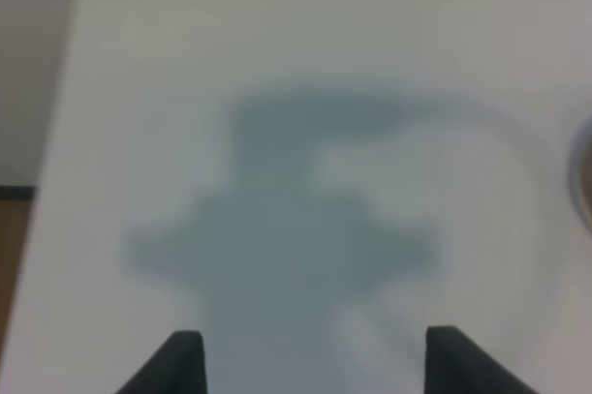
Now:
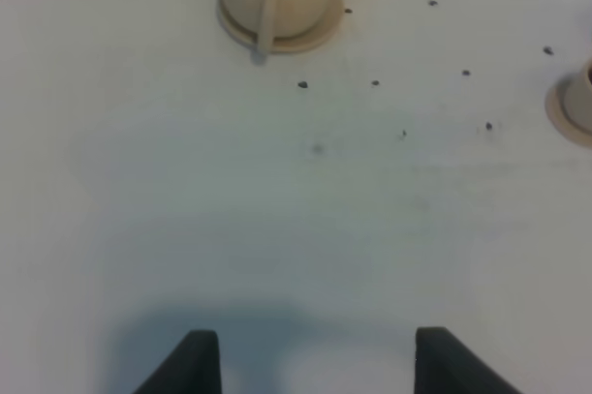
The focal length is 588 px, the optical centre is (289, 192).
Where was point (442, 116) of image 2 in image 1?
out of view
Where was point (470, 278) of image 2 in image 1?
out of view
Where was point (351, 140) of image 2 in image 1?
out of view
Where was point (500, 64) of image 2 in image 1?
out of view
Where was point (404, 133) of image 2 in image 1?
out of view
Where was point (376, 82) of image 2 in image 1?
out of view
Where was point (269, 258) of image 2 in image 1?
out of view
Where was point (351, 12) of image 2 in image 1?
out of view
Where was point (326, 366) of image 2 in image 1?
out of view
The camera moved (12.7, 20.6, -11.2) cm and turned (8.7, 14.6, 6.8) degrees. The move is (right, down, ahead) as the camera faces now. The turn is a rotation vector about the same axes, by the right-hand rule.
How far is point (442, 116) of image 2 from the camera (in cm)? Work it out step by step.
Same point in image 1: out of view, so can't triangulate
Depth ≈ 40.6 cm
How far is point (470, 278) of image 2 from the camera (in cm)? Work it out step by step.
Same point in image 1: out of view, so can't triangulate
Depth ≈ 34.1 cm
